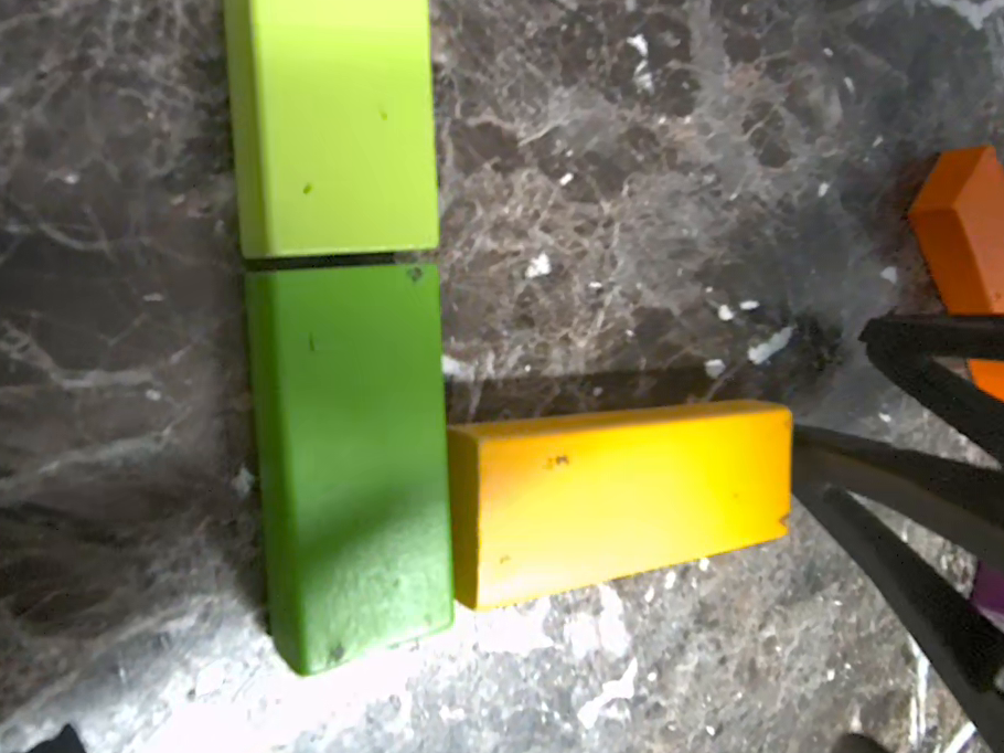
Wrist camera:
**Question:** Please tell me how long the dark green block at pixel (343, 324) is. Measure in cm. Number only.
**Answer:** 5.9

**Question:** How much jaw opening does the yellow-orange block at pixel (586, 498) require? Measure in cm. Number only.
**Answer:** 3.1

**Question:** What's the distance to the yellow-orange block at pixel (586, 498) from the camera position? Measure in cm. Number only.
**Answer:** 14.4

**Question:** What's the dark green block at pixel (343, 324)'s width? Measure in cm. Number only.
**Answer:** 3.1

